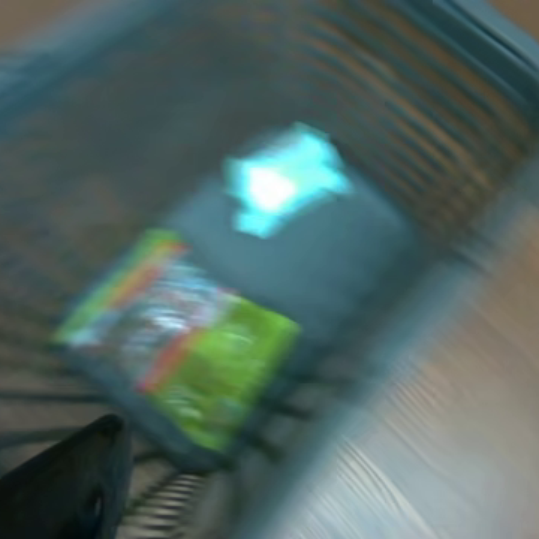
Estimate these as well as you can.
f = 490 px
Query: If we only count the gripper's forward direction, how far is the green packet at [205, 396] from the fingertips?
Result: 29.4 centimetres
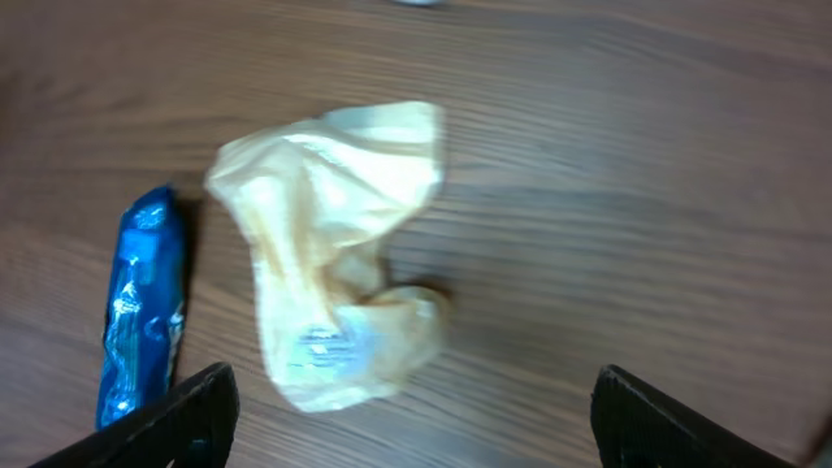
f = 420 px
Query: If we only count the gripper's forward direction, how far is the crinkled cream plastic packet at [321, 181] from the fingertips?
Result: 15.7 centimetres
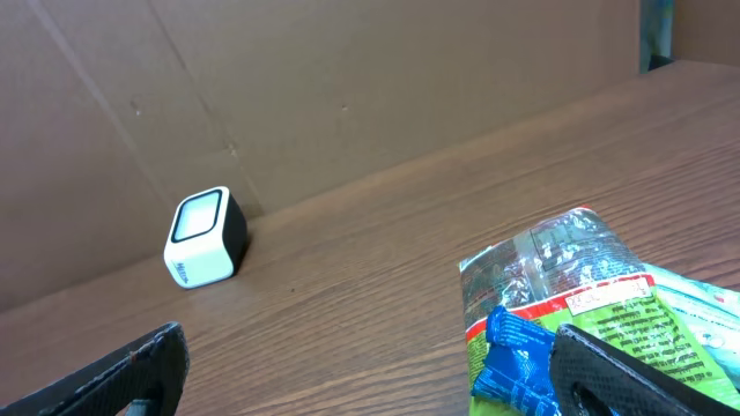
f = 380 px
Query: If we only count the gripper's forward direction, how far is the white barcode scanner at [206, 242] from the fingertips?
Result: 34.9 centimetres
